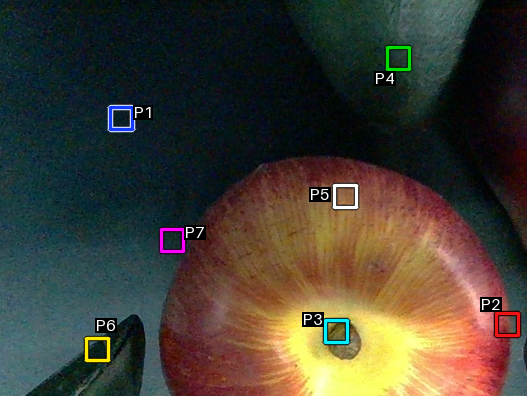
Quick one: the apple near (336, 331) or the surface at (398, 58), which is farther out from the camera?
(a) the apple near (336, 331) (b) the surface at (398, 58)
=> (b)
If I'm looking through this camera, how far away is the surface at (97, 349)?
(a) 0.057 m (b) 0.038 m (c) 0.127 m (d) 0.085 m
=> (d)
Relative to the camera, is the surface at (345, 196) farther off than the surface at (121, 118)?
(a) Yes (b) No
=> (b)
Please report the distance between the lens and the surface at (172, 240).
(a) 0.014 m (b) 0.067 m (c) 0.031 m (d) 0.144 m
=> (d)
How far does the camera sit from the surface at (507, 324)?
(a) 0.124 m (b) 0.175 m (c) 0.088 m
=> (c)
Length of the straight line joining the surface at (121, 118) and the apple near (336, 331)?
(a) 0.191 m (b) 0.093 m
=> (b)
